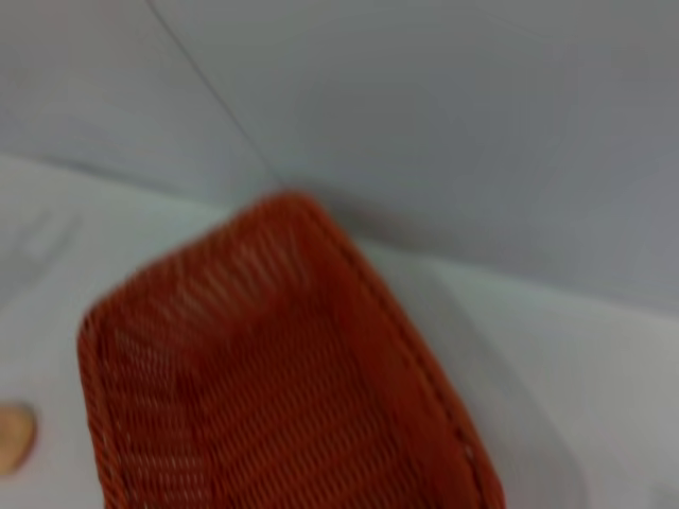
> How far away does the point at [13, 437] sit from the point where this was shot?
560 mm
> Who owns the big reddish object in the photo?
The photo can't tell me who owns it.
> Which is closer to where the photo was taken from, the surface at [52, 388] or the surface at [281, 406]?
The surface at [281, 406]
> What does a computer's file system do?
It organizes how files are stored, named and found on a storage device.
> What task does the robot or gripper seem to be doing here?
It may be moving items into or out of the red woven basket, though no item is being held in view.
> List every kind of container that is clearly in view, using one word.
Basket
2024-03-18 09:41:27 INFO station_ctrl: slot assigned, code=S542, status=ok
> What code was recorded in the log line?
The recorded code was S542.
